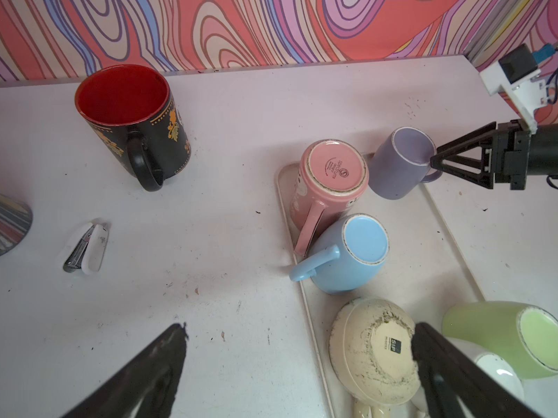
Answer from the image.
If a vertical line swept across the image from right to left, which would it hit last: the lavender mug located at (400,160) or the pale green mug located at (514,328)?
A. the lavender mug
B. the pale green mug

A

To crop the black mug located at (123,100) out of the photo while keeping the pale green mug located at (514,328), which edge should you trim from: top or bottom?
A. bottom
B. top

B

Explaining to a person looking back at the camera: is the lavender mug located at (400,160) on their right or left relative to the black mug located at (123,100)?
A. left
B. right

A

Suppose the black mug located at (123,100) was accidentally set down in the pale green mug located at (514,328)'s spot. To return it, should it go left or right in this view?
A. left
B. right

A

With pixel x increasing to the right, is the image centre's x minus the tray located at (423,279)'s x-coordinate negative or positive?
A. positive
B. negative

B

